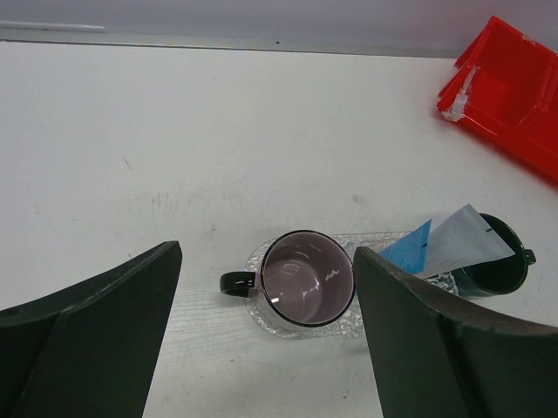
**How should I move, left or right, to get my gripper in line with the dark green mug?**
right

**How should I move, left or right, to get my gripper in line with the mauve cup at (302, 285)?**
right

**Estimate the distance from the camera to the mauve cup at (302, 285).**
roughly 38.4 centimeters

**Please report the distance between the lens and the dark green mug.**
roughly 37.9 centimeters

